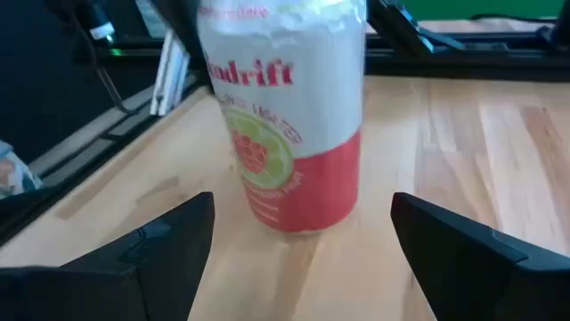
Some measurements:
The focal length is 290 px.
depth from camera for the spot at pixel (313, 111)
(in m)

0.107

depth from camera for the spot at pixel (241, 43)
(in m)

0.091

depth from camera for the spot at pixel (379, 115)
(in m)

0.238

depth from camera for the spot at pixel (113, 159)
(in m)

0.238

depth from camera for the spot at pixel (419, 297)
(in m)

0.125

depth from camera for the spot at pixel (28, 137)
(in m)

1.693

